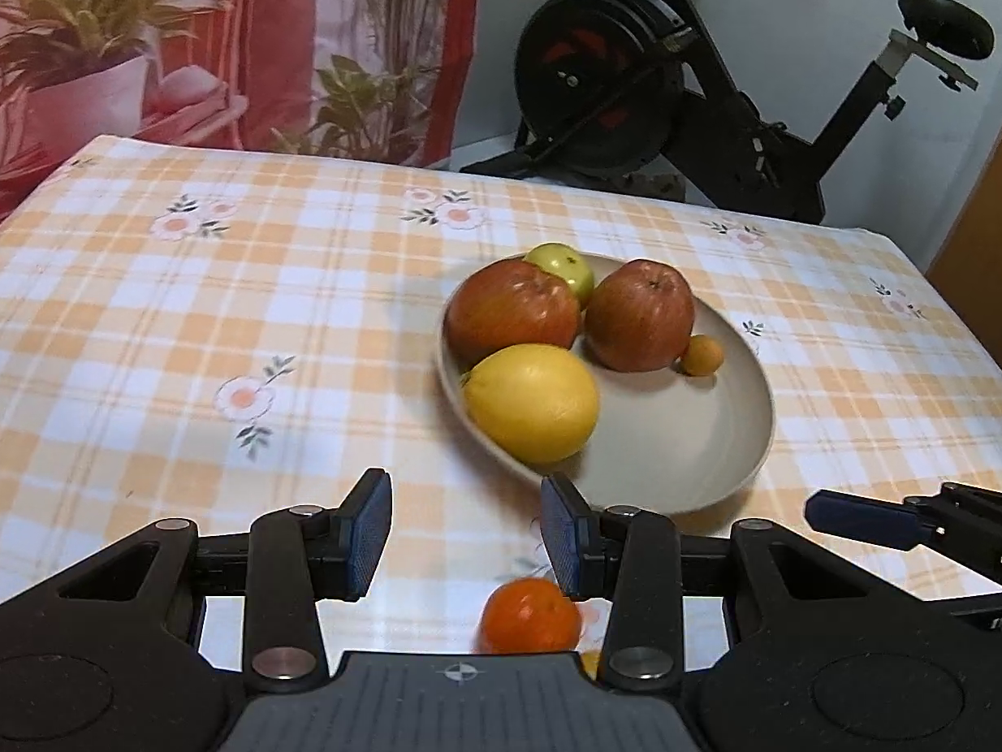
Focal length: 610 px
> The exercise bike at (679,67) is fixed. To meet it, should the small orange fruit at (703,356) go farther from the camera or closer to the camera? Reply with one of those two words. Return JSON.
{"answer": "farther"}
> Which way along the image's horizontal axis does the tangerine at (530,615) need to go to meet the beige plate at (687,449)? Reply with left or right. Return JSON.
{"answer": "right"}
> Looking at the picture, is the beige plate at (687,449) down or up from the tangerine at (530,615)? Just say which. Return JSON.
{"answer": "up"}
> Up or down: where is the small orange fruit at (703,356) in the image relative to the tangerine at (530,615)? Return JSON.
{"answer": "up"}
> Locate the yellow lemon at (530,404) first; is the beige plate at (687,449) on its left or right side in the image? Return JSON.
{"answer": "right"}
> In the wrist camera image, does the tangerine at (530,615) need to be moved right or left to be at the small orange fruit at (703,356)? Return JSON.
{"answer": "right"}
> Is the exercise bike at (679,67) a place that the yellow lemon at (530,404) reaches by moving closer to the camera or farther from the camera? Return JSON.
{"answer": "farther"}
